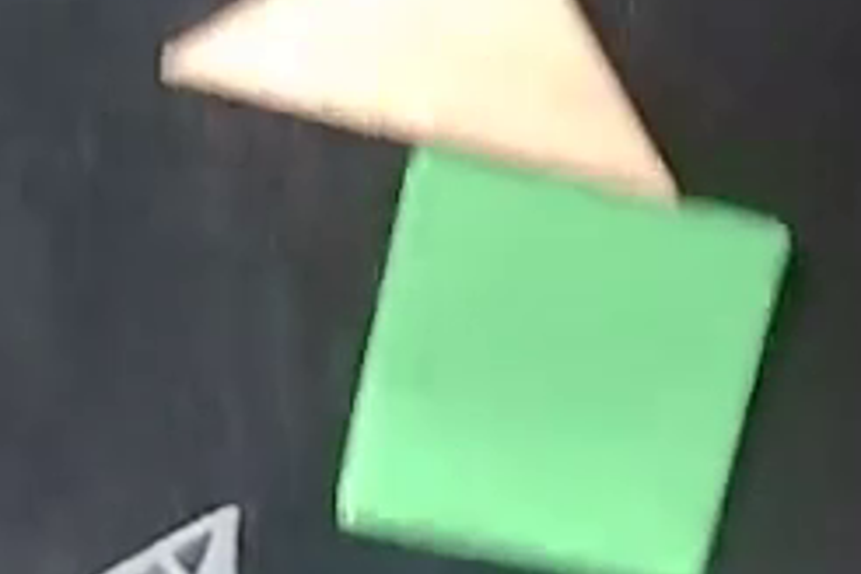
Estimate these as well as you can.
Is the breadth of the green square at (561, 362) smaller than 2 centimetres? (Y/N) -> N.
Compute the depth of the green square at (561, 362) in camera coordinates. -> 14.6 centimetres.
